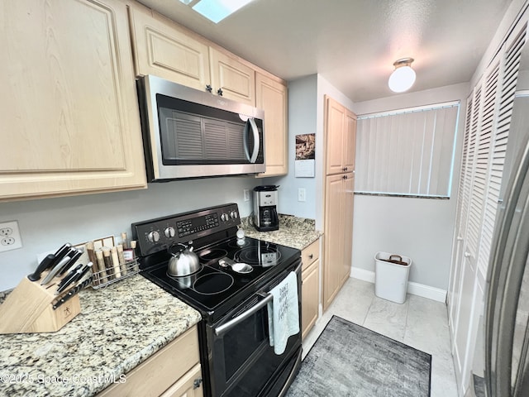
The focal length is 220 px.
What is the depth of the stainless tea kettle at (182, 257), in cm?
119.0
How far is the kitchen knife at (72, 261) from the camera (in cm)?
85.0
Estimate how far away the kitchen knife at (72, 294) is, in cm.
80.8
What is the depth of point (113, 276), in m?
1.101
